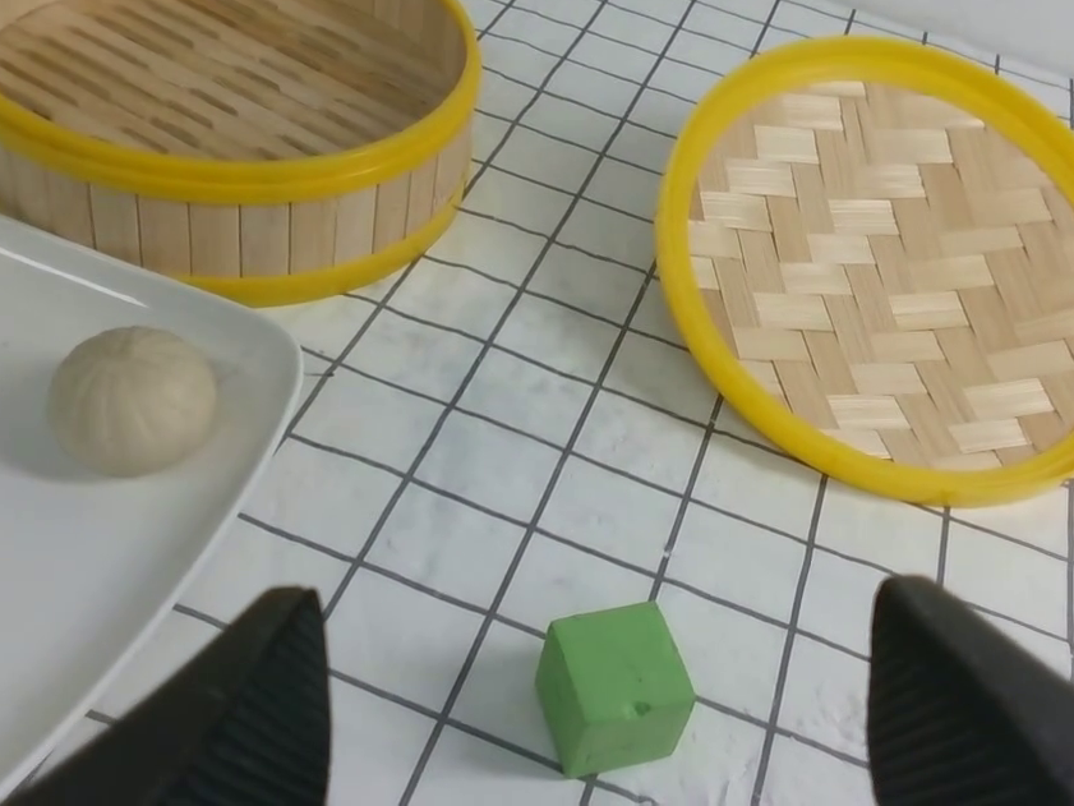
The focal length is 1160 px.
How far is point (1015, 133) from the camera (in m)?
0.546
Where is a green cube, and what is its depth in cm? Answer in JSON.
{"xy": [612, 680], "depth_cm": 33.2}
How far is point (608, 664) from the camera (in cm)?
33.5
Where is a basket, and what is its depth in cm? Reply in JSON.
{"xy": [210, 56], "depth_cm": 54.7}
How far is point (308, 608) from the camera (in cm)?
11.0
